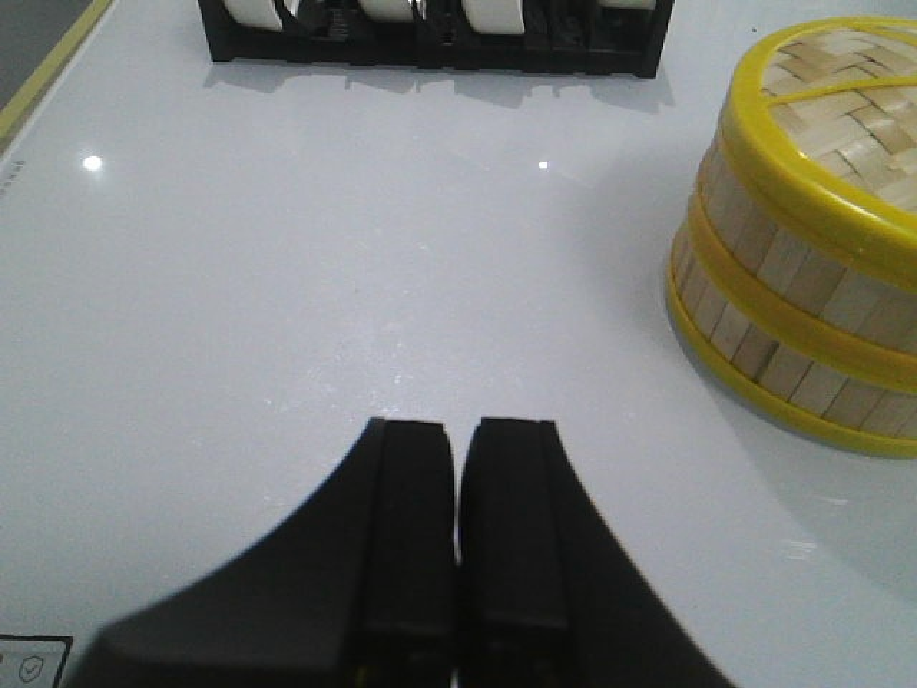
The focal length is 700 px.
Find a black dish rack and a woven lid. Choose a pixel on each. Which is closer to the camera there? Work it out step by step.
Black dish rack: pixel (570, 36), depth ≈ 63.0 cm
Woven lid: pixel (820, 113), depth ≈ 33.9 cm
Comparison: 33.9 < 63.0
Answer: woven lid
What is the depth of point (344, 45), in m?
0.629
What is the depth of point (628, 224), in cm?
50.6
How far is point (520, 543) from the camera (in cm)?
8.4
